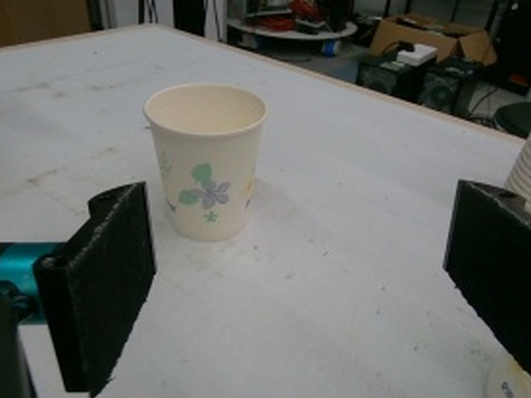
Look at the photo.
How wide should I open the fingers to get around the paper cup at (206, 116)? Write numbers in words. Six centimetres
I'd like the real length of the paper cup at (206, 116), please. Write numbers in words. Ten centimetres
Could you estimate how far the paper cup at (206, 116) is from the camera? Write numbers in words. Twenty-seven centimetres
